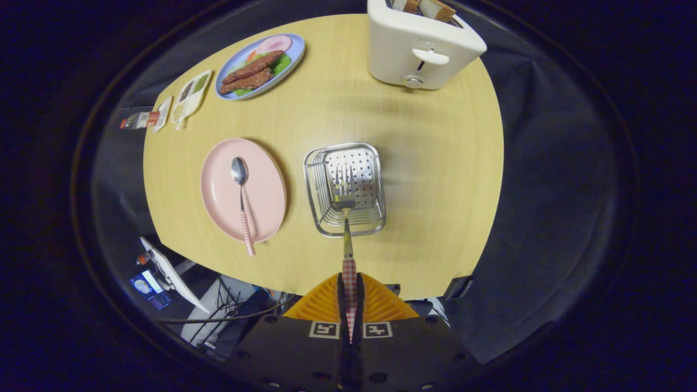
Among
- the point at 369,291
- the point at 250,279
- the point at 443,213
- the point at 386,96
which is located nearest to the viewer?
the point at 369,291

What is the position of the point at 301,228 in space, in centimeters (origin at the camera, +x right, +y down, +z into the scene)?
(-8.9, 5.8, 28.9)

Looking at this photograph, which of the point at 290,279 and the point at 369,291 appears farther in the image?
the point at 290,279

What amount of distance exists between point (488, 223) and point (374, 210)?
24.1 cm

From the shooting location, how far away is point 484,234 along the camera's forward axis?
27.3 cm

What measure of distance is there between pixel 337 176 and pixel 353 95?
15.1 cm

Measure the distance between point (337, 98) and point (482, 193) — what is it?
0.304 metres

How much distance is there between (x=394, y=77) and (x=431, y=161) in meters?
0.155

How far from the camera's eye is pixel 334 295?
0.097m

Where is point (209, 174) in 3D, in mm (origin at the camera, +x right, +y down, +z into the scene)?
(-284, -56, 253)

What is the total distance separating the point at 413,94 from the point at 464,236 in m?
0.300

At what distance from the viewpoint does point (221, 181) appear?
0.269 metres

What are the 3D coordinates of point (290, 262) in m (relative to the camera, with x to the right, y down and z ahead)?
(-0.128, 0.148, 0.313)

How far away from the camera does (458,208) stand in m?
0.261

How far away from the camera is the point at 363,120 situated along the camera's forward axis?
236 millimetres

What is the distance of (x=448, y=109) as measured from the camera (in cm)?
21.9

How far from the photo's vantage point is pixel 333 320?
70 mm

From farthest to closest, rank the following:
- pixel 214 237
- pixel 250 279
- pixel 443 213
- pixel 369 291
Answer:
pixel 250 279
pixel 214 237
pixel 443 213
pixel 369 291

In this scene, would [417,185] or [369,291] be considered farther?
[417,185]

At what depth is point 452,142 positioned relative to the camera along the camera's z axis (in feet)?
0.766

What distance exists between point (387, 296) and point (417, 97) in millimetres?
296

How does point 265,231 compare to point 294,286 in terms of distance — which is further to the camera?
point 294,286

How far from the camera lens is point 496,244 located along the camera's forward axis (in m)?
0.252
